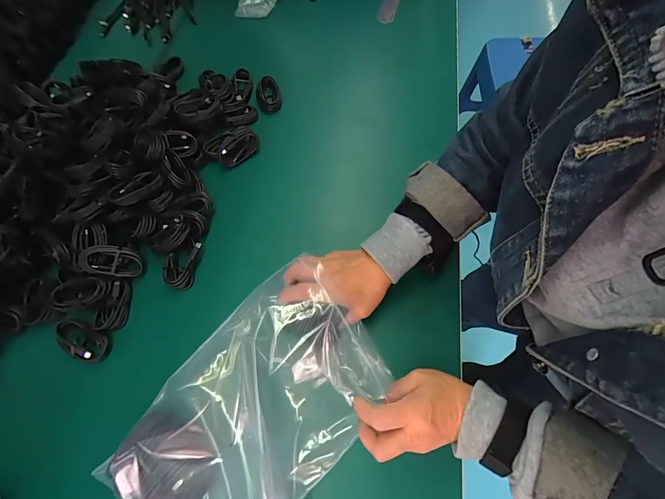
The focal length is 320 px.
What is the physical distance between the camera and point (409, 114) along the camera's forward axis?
1.063 meters

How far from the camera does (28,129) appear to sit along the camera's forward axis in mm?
530

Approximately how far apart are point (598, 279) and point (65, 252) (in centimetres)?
58.7

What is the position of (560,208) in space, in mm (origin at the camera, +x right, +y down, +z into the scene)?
(124, -22, 173)

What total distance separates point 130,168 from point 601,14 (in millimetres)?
539

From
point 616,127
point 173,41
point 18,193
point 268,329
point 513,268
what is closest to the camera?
point 616,127

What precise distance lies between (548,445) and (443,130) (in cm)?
112.3

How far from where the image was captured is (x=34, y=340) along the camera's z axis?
1.447 feet

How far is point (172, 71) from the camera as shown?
2.135 feet

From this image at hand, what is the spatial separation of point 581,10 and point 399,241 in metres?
0.230

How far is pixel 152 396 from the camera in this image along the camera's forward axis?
1.564 feet

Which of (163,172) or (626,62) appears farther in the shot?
(163,172)

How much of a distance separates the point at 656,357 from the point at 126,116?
67.8 centimetres

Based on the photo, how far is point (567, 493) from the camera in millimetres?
243

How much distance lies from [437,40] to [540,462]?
40.07 inches

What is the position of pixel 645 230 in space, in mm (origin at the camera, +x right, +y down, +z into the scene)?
(172, -10, 174)

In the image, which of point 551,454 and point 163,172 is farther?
point 163,172

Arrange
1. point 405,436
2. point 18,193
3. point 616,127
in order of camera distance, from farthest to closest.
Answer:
1. point 18,193
2. point 405,436
3. point 616,127

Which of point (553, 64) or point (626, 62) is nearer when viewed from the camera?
point (626, 62)

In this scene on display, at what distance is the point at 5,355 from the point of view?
42.5 centimetres

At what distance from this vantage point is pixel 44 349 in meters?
0.444

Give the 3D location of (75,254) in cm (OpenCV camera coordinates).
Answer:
(-36.2, 0.7, 44.7)

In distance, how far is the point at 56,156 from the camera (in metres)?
0.471
